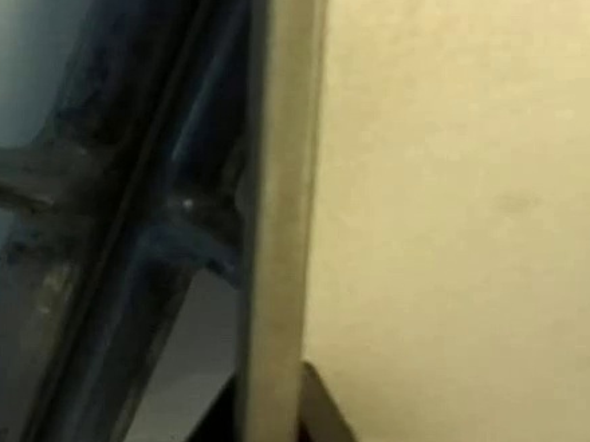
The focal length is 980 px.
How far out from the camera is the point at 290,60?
12.0 centimetres

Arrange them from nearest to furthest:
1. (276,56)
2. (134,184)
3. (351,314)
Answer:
1. (276,56)
2. (351,314)
3. (134,184)

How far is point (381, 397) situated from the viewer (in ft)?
0.576

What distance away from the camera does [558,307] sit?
18.0cm

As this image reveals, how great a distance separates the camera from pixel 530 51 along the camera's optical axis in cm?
16.4

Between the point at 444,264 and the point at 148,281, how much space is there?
2.26 inches

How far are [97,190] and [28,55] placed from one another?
3.1 centimetres

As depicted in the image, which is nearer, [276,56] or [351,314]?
[276,56]

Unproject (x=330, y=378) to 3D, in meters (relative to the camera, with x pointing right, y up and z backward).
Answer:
(0.006, -0.027, -0.171)

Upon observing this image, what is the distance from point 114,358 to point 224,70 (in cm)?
6.1

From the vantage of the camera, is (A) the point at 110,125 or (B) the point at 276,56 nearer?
(B) the point at 276,56

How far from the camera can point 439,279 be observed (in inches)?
6.76

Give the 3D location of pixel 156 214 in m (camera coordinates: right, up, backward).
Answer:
(-0.026, 0.001, -0.188)

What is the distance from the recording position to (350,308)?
16.9cm

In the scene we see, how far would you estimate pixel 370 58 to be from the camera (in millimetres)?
158

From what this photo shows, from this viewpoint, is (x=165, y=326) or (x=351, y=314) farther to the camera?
(x=165, y=326)

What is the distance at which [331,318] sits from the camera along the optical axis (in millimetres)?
168

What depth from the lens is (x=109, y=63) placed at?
18.8 cm

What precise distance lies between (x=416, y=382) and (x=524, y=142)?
4.3 centimetres

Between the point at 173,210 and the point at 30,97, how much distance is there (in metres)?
0.040

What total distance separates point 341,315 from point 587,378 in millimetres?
48

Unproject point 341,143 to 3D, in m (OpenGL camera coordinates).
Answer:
(0.007, 0.012, -0.161)

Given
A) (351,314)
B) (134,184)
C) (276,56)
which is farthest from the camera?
(134,184)
